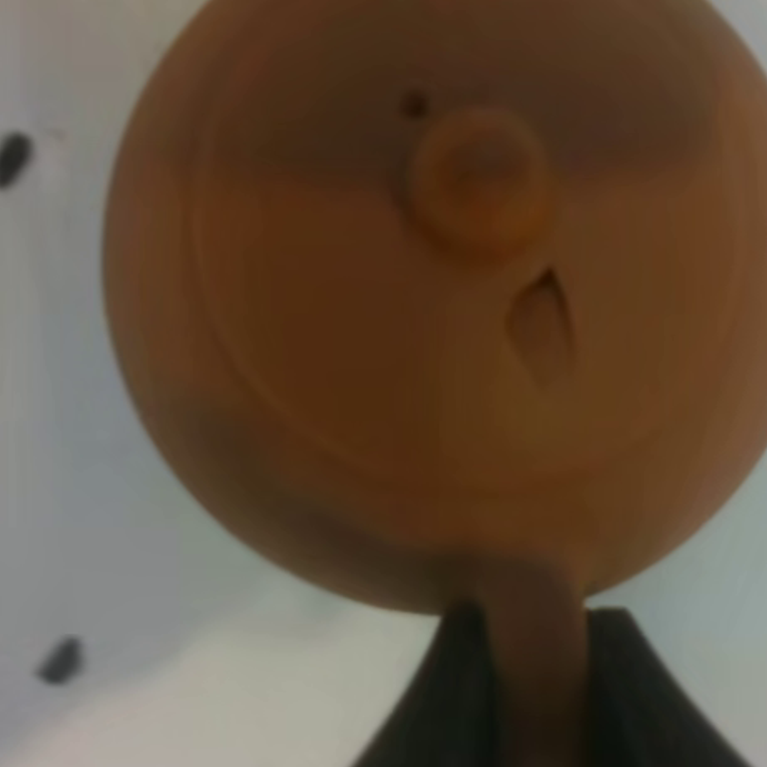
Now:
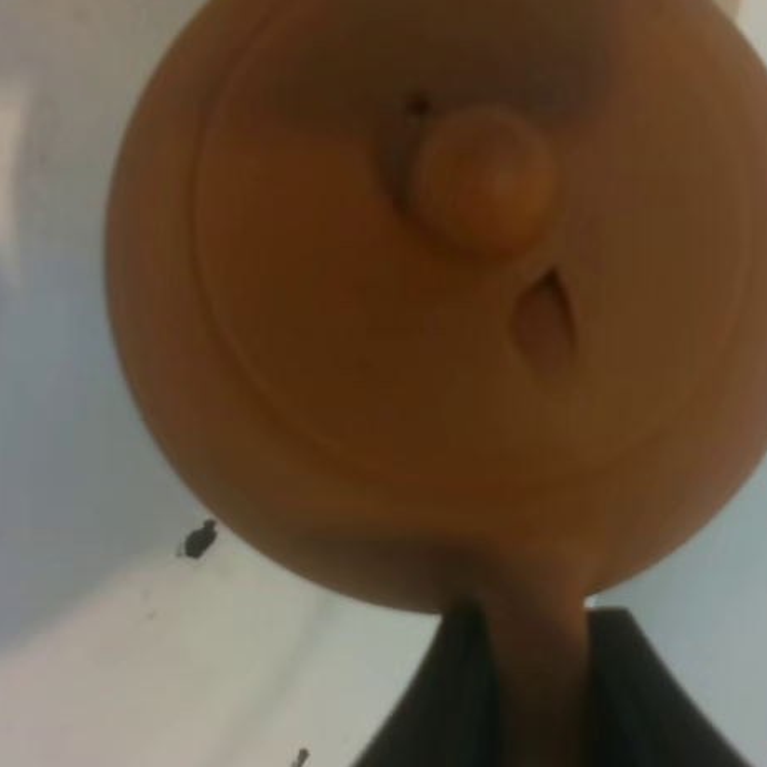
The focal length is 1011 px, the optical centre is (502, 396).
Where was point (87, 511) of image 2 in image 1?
out of view
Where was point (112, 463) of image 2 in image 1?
out of view
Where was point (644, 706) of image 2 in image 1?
on the gripper
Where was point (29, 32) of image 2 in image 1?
out of view
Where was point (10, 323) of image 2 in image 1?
out of view
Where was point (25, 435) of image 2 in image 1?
out of view
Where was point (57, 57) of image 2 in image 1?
out of view
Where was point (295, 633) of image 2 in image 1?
out of view
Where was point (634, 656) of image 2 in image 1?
on the gripper
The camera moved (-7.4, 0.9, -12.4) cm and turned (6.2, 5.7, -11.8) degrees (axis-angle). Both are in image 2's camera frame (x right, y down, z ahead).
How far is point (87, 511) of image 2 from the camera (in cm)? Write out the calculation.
Match in image 1: out of view, so can't triangulate
Depth ≈ 21.1 cm
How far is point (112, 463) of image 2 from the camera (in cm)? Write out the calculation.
Match in image 1: out of view, so can't triangulate
Depth ≈ 21.0 cm
